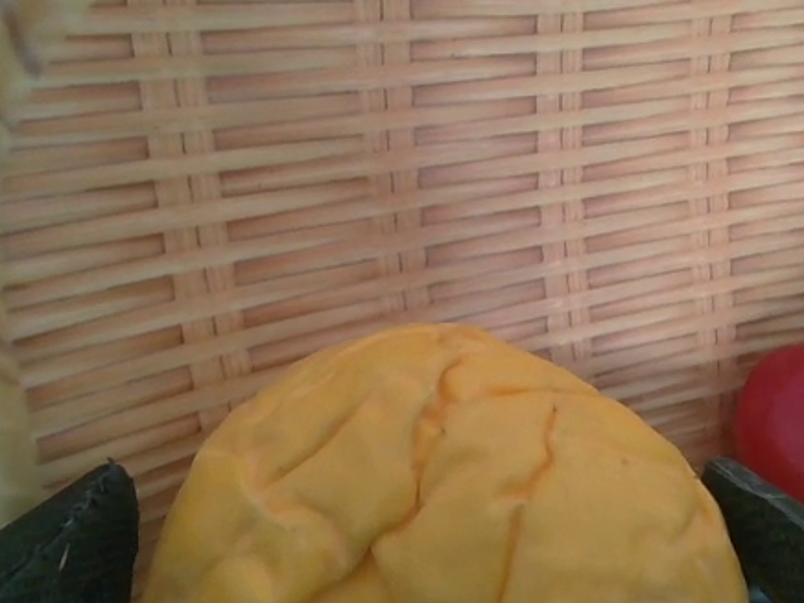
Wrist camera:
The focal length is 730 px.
Q: How far from the tips of my gripper is the orange fruit at (443, 526)?
A: 0.9 inches.
